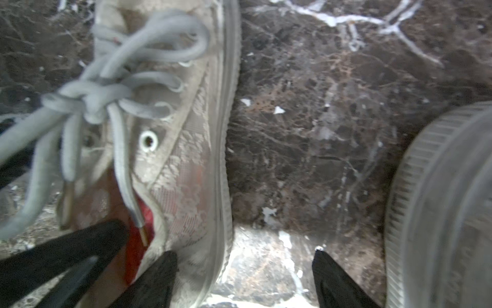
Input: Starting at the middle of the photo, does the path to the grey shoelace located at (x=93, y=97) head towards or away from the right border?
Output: Away from.
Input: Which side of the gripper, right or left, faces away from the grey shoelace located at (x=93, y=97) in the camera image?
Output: Right.
